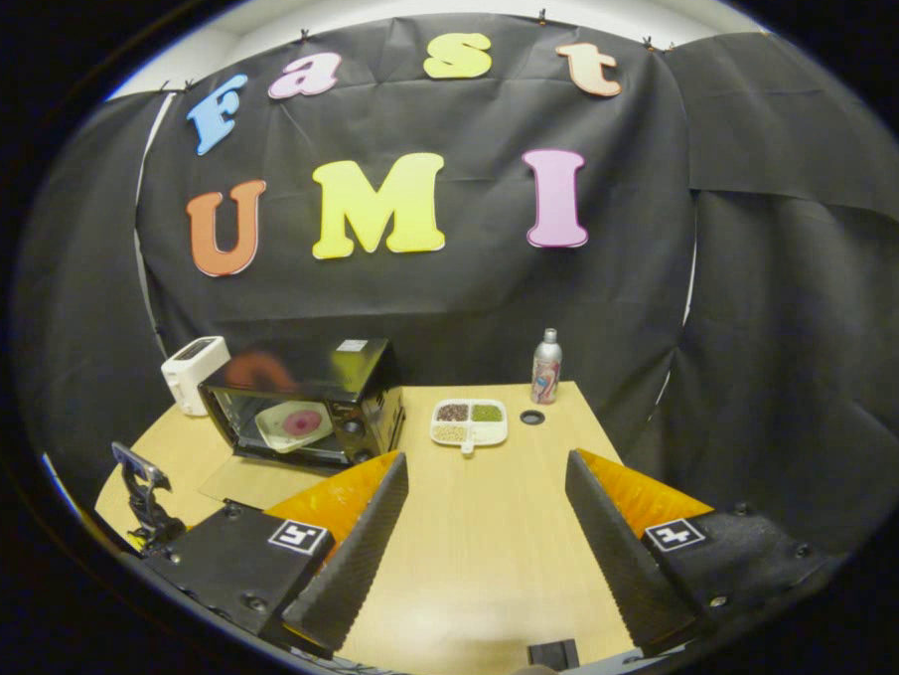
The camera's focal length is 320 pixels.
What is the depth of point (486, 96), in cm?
65.1
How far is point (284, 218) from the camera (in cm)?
68.5
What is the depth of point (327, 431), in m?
0.534
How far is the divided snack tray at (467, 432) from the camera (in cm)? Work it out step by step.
Real size ≈ 15.7 cm
Edges: (430, 426), (507, 426)
Size in pixels = 507 − 430 = 77 px
Depth = focal length × real size ÷ size in pixels = 320 × 15.7 ÷ 77 = 65.2 cm
